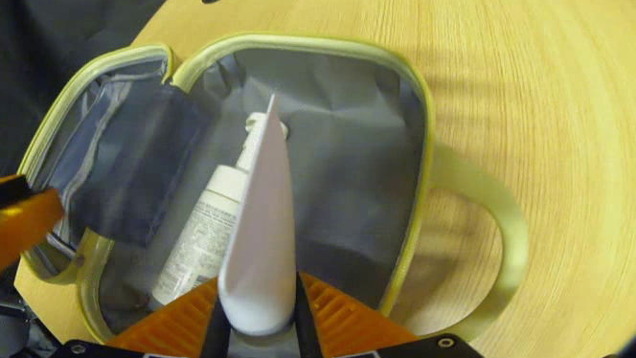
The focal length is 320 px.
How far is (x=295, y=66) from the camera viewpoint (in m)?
0.236

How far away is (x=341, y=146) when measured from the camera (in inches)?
9.88

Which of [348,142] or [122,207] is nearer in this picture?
[122,207]

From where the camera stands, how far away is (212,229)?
20.0 centimetres

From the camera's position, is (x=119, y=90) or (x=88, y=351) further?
(x=119, y=90)

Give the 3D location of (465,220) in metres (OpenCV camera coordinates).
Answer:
(0.113, 0.038, 0.214)

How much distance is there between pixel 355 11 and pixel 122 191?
0.314m

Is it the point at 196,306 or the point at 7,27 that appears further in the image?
the point at 7,27

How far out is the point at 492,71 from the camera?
24.1 cm

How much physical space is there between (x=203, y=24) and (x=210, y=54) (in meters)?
0.187

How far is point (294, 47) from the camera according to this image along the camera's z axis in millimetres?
218

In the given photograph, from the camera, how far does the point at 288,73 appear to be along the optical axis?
0.809ft

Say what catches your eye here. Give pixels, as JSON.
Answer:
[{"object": "white tube", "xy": [262, 221]}]

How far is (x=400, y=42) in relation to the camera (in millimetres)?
273

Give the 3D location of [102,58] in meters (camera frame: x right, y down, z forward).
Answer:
(-0.253, -0.160, 0.274)

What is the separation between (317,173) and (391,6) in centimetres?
23.1

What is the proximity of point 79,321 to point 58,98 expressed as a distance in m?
0.317

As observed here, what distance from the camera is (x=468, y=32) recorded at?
25.7 centimetres
